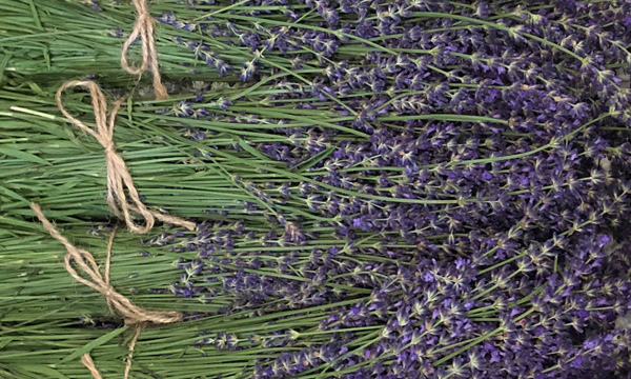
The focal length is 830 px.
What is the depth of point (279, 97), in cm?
60.1
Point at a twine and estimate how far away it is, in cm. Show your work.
Pixel: (116, 162)
Opposite edges: (74, 80), (149, 228)
Apparent span = √((149 − 74)² + (228 − 80)²) = 166 px
Actual span ≈ 12.0 cm
Depth = focal length × actual span ÷ apparent span = 830 × 12.0 ÷ 166 = 60.0 cm
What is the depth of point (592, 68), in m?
0.55
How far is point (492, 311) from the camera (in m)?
0.57
